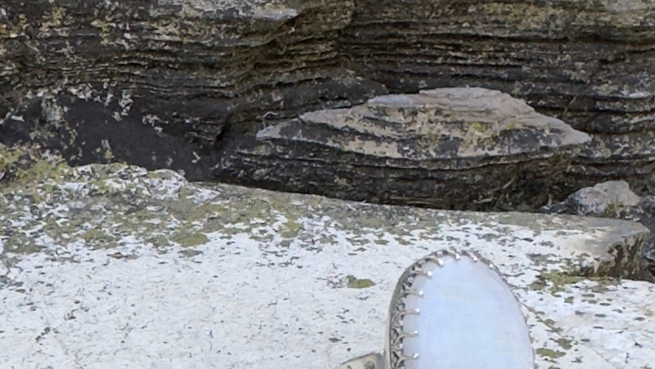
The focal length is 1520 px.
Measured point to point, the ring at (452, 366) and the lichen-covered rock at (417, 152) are 0.123m apart.
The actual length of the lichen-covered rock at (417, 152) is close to 0.070m.
